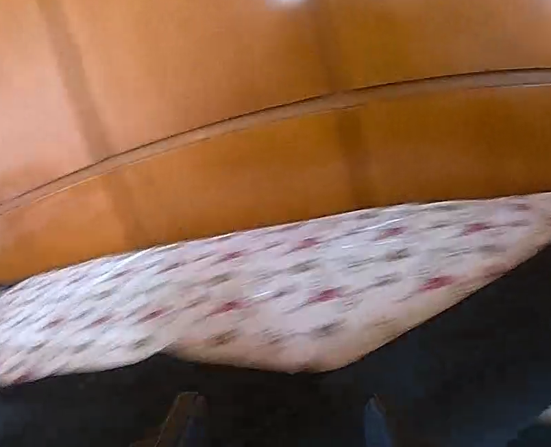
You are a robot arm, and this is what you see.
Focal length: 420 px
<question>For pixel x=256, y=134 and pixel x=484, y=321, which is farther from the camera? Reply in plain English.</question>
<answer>Pixel x=256, y=134, by depth.</answer>
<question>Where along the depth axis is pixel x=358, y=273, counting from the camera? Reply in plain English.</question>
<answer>The depth is 40.6 centimetres.</answer>
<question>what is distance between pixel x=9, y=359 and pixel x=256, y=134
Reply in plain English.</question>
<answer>Around 46.7 centimetres, point to point.</answer>
